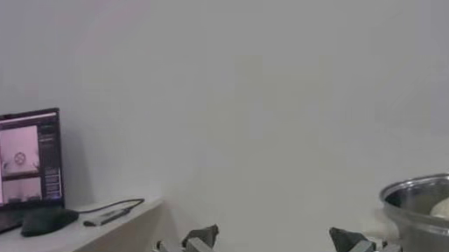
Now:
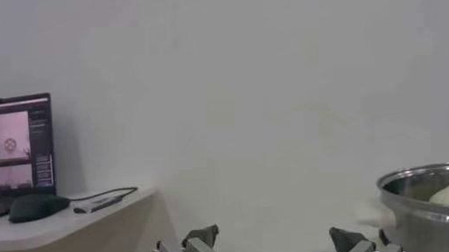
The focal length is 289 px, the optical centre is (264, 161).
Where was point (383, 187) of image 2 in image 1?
[386, 199]
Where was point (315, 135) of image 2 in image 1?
[318, 145]
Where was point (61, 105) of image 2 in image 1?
[69, 119]
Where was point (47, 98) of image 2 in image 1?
[56, 112]
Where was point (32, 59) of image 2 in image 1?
[41, 75]
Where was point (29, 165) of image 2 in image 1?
[38, 178]
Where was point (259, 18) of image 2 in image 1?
[261, 32]
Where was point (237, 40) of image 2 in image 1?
[240, 54]
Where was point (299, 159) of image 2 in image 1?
[303, 169]
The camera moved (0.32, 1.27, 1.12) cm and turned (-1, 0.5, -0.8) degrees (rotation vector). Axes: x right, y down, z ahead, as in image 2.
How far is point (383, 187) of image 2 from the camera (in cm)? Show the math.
Match in image 1: (386, 199)
Lens distortion: small
With the camera's turn undone = (386, 199) rotated by (1, -0.5, 0.8) degrees = (382, 195)
Parallax in y = 195 - 187 = 8 px, too small to triangulate
Depth ~ 40.8 cm
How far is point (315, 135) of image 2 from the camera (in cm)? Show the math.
Match in image 1: (318, 145)
Lens distortion: small
With the camera's turn undone = (318, 145) rotated by (1, -0.5, 0.8) degrees = (316, 141)
Parallax in y = 141 - 135 = 6 px, too small to triangulate
Depth ~ 66.9 cm
